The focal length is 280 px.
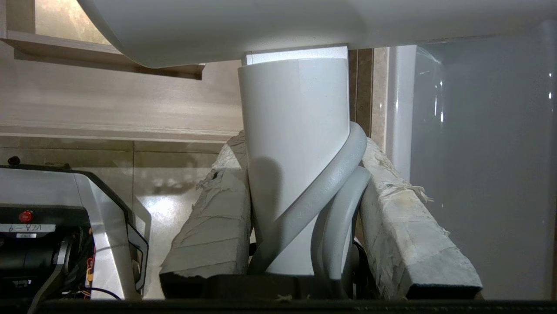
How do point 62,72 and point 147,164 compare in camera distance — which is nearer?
point 62,72

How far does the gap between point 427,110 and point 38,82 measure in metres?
0.870

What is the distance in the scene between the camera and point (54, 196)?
67.5 cm

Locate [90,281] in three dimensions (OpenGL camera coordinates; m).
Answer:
(-0.497, -0.326, -0.736)

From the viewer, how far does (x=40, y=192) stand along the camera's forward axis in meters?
0.660

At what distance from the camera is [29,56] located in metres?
0.616

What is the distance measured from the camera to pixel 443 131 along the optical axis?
583 millimetres

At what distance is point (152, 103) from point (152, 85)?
1.82 inches

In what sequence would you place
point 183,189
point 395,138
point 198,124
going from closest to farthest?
point 395,138, point 198,124, point 183,189

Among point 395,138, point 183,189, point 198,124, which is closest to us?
point 395,138

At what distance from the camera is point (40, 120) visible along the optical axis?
2.121 feet

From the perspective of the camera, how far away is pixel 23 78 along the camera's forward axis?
0.630 metres

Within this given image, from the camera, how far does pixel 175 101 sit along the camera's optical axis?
75.9 centimetres

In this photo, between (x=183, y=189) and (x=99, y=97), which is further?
(x=183, y=189)

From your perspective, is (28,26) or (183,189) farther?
(183,189)

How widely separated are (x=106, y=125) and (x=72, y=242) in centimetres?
31.2

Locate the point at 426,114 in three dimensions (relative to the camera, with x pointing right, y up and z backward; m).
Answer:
(0.312, 0.091, -0.596)

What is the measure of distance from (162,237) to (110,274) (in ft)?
0.768

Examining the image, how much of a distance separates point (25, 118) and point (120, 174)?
32.1 centimetres

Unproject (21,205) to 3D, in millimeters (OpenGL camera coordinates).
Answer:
(-596, -109, -646)

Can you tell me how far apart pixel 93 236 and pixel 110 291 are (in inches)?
6.37

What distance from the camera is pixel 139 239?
2.656ft

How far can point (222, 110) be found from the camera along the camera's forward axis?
2.652 feet
